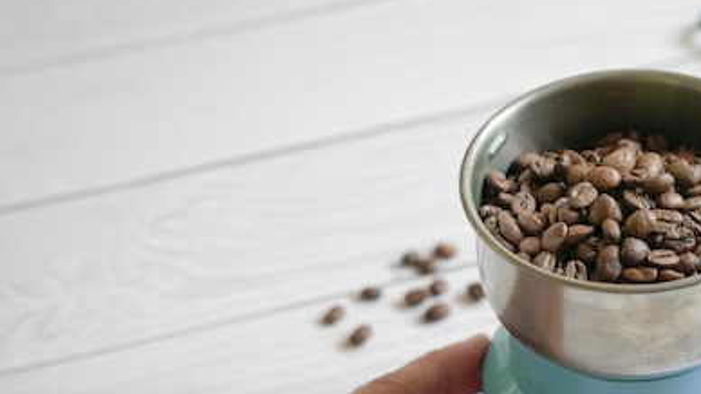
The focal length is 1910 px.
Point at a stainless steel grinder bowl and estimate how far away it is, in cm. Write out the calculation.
Pixel: (622, 306)
Opposite edges: (593, 375), (676, 75)
Apparent size = √((676 − 593)² + (375 − 75)²) = 311 px
True size ≈ 9.4 cm
Distance from the camera = focal length × true size / apparent size = 1910 × 9.4 / 311 = 57.7 cm
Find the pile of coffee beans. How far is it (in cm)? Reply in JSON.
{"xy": [624, 212], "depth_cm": 58.4}
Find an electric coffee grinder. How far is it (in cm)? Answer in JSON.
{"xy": [636, 353], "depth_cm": 56.7}
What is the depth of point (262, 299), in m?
0.76
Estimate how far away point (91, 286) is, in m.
0.77
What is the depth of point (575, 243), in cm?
58.1
